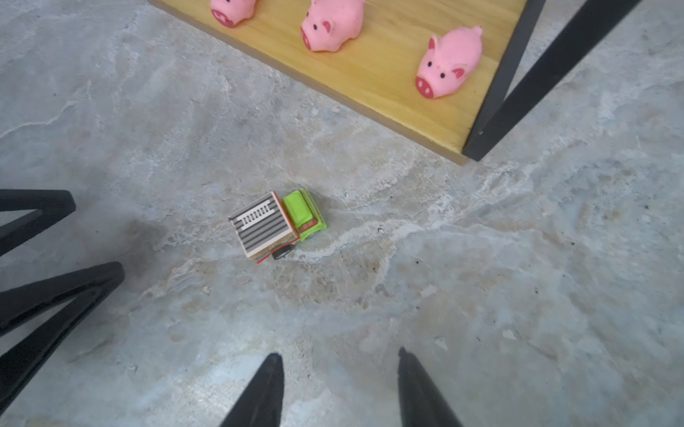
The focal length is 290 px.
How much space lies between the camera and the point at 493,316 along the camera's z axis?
0.184 meters

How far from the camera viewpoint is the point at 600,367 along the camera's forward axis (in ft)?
0.581

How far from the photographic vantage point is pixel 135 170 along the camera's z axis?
0.687 feet

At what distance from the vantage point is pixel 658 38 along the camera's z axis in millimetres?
224

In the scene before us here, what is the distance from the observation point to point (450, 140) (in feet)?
0.647

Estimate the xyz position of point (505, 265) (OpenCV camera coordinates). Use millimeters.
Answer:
(107, 32, 191)

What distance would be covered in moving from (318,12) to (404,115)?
0.087 m

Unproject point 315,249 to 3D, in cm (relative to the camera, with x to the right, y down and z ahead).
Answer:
(-1.8, 2.3, 19.5)

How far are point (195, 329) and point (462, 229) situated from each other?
18.4 centimetres

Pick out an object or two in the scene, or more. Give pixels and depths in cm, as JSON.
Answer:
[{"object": "small grey-and-green plastic truck", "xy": [277, 225], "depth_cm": 16.1}]

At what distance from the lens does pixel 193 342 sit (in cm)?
18.4

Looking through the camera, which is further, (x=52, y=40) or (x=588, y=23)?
(x=52, y=40)

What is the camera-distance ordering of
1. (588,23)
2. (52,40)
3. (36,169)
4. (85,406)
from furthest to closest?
(52,40), (36,169), (85,406), (588,23)

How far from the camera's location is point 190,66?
0.744 ft

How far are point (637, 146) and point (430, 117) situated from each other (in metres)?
0.151

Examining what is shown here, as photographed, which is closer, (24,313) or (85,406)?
(24,313)

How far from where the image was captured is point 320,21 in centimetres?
18.9

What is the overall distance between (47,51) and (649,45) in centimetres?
48.5
